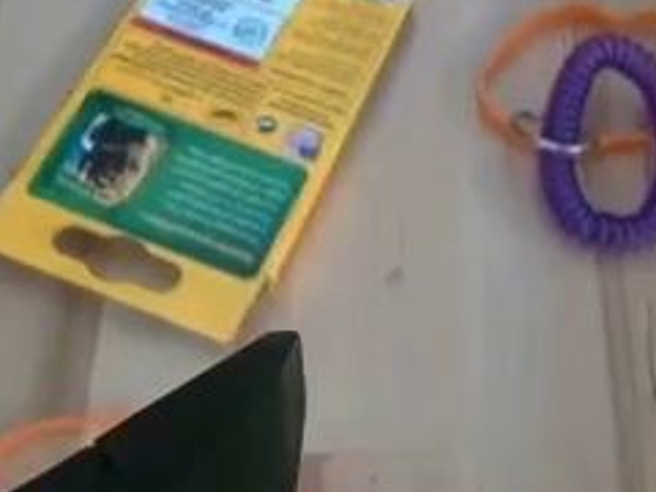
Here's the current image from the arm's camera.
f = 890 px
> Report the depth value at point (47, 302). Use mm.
231 mm
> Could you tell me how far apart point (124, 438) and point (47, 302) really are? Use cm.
16.1 cm
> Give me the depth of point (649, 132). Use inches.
9.2 in
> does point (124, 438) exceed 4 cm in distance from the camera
yes
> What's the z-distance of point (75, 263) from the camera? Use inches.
8.7 in
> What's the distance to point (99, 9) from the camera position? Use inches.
10.4 in
